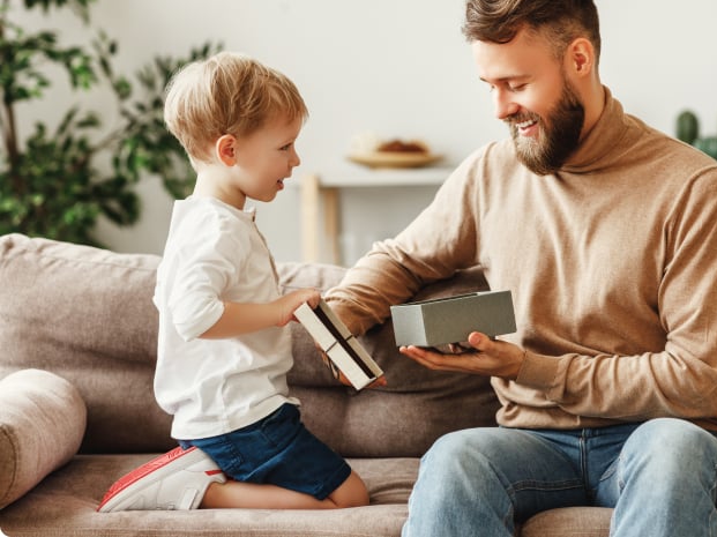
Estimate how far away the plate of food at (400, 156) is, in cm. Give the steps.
Edges: (347, 157), (442, 157)
Real size ≈ 23.8 cm
Apparent size = 442 − 347 = 95 px
Focal length ≈ 1700 px
Distance = focal length × real size ÷ apparent size = 1700 × 23.8 ÷ 95 = 425.9 cm
